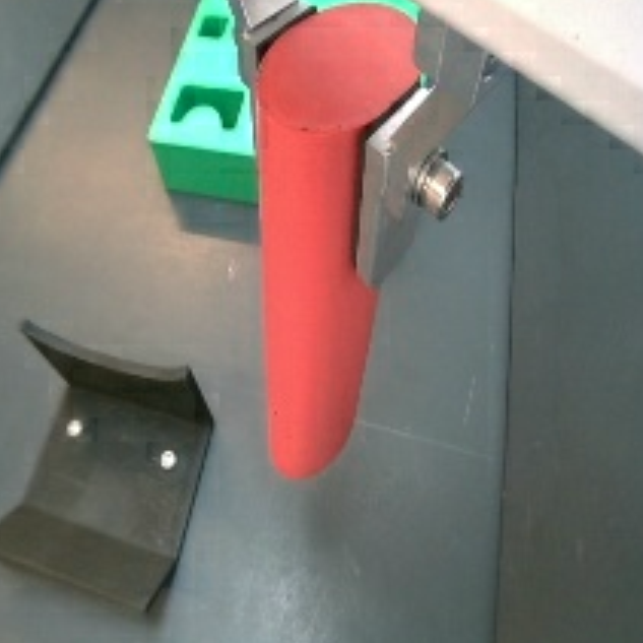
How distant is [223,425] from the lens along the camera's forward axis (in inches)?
14.13

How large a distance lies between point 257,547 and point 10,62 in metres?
0.455

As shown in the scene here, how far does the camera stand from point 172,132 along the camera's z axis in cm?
40.2

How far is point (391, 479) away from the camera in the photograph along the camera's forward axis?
13.42 inches

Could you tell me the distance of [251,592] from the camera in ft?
1.038

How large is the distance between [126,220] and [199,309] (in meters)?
0.107

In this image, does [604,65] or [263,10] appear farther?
[263,10]

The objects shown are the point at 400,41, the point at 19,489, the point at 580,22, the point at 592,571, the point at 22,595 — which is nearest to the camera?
the point at 580,22

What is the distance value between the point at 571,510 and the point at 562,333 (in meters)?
0.093

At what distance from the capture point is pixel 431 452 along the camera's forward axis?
0.347 metres

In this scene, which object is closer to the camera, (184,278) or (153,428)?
(153,428)

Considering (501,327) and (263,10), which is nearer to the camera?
(263,10)

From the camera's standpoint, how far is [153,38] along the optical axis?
52.8 cm

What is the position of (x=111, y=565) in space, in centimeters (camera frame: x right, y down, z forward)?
(-13.4, 11.7, 30.3)

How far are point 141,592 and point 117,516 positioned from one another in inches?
2.19

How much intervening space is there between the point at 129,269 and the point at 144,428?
0.386 ft

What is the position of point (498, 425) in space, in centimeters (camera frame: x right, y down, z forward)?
(12.9, 5.7, 35.3)

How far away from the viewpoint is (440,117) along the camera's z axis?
10.6 cm

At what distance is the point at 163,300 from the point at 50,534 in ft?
0.509

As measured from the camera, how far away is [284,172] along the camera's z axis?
11.8 cm

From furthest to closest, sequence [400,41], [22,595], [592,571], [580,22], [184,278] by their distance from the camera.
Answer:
[184,278] → [22,595] → [592,571] → [400,41] → [580,22]

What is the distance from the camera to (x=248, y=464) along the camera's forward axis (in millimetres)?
347

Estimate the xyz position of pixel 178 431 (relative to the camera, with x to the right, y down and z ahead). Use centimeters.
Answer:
(-10.6, 6.1, 35.0)
